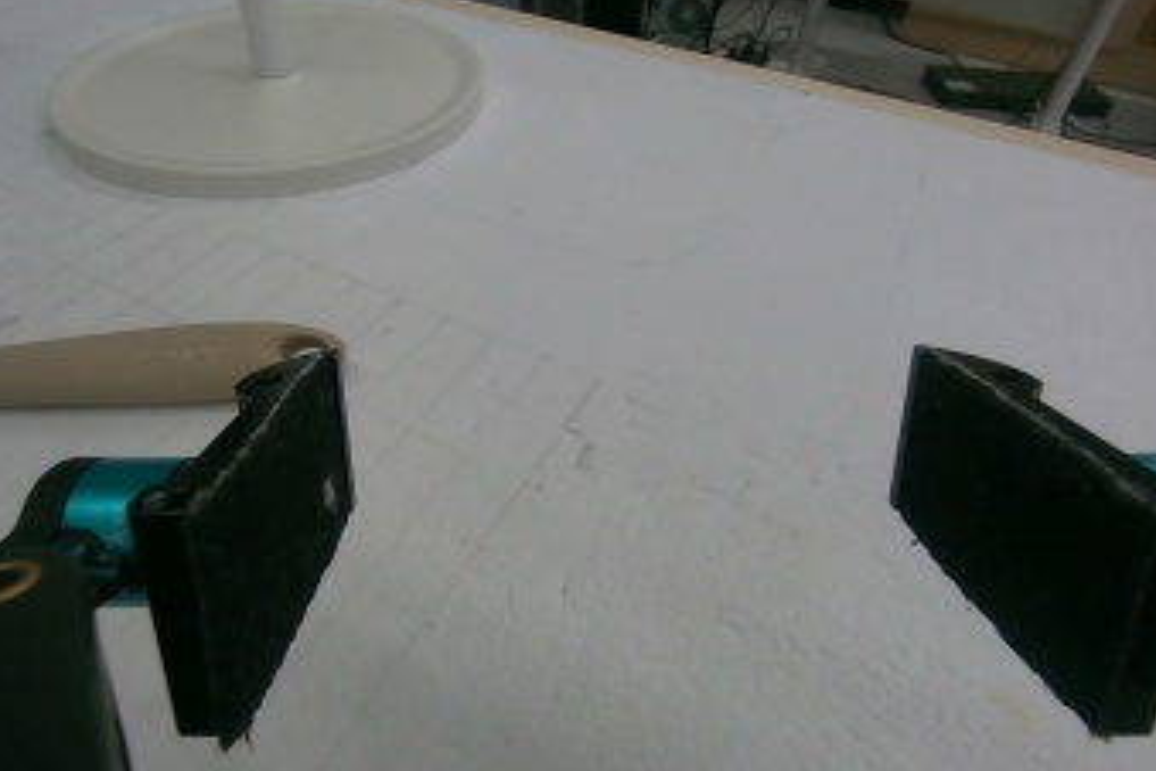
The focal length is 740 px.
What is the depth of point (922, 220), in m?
0.312
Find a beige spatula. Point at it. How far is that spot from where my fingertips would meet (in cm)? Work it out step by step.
Where the fingertips would meet: at (603, 407), depth ≈ 11.2 cm
Beige spatula: at (151, 366), depth ≈ 21.4 cm
Forward = object depth − fingertip depth = 21.4 − 11.2 = 10.2 cm
Right of the fingertips ≈ -12.3 cm
Down from the fingertips ≈ -0.6 cm
Distance = √(forward² + right² + down²) = √(10.2² + (-12.3)² + (-0.6)²) = 16.0 cm
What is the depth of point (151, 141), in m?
0.317
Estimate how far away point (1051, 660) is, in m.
0.073
